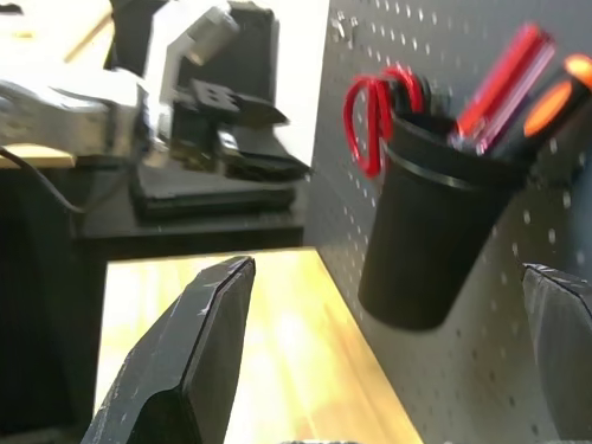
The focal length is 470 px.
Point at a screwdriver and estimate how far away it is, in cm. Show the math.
Location: (572, 85)
Edges: (533, 102), (561, 126)
Size in the image = √((561 − 533)² + (126 − 102)²) = 37 px
Real size ≈ 1.9 cm
Depth = focal length × real size / size in the image = 470 × 1.9 / 37 = 24.1 cm
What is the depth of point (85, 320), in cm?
76.6
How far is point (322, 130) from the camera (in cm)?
68.0
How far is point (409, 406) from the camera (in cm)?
48.3
